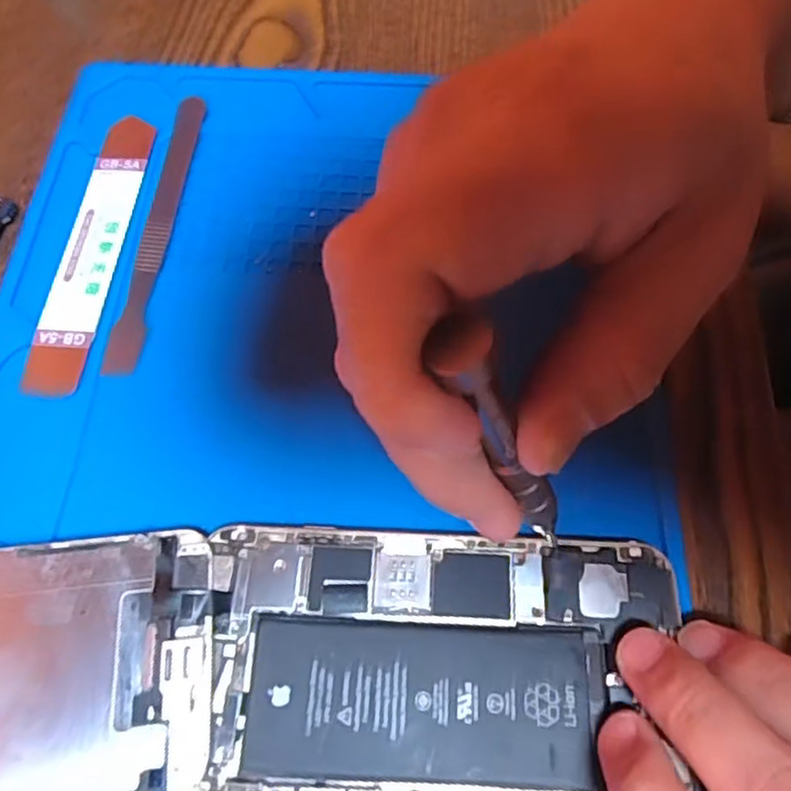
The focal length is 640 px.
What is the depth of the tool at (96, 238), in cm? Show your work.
Opposite edges: (137, 118), (43, 396)
Actual size across the view ≈ 10.7 cm
Apparent size = √((137 − 43)² + (396 − 118)²) = 293 px
Depth = focal length × actual size ÷ apparent size = 640 × 10.7 ÷ 293 = 23.4 cm
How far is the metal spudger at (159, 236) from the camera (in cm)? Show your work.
Opposite edges: (196, 97), (117, 375)
Actual size across the view ≈ 10.8 cm
Apparent size = √((196 − 117)² + (375 − 97)²) = 289 px
Depth = focal length × actual size ÷ apparent size = 640 × 10.8 ÷ 289 = 23.9 cm
